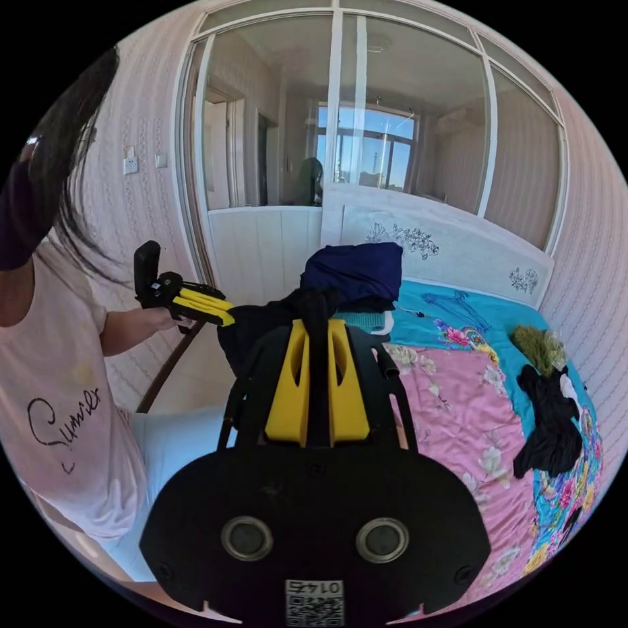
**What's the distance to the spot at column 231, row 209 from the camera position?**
41.1 inches.

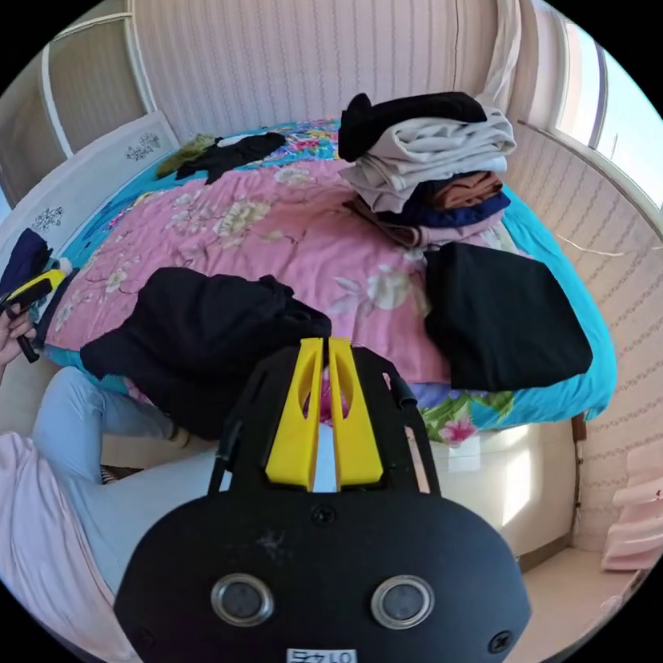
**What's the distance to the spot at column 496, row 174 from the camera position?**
14.8 inches.

